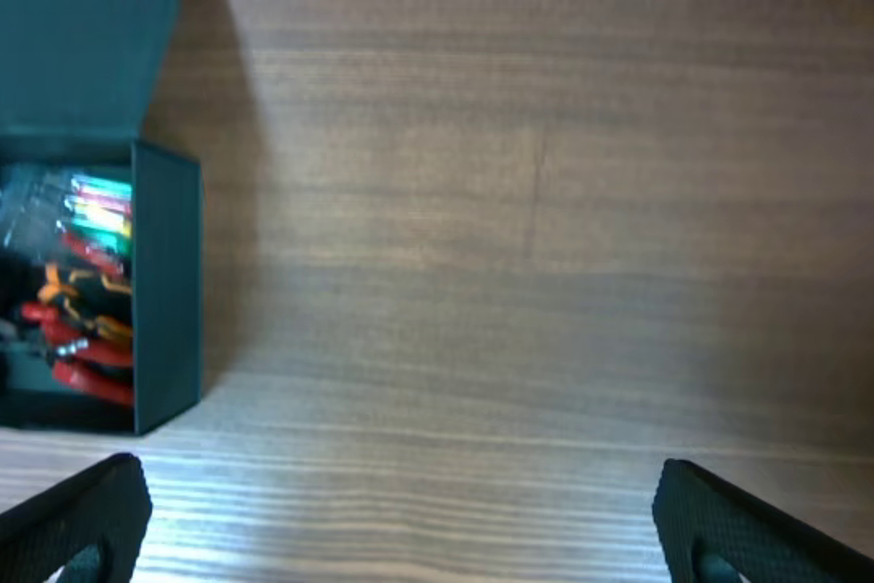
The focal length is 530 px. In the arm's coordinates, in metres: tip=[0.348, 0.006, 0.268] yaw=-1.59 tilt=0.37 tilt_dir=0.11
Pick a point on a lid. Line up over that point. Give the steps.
Lid: pixel (10, 67)
Spot straight below the gripper: (424, 315)
Error right in the picture ≈ -0.260 m
Error up in the picture ≈ 0.158 m
Picture right, in the arm's axes = (cos(yaw), sin(yaw)) = (cos(-1.59), sin(-1.59)) = (-0.019, -1.000)
Picture up, in the arm's axes = (-sin(yaw), cos(yaw)) = (1.000, -0.019)
Move = error right * picture right + error up * picture up = -0.260 * (-0.019, -1.000) + 0.158 * (1.000, -0.019) = (0.163, 0.257) m
Goal = tip + move = (0.348, 0.006) + (0.163, 0.257) = (0.511, 0.263) m
Length of the move = sqrt(0.163^2 + 0.257^2) = 0.304 m
Already lined up (within 0.02 m)? 0.304 >= 0.02, so no
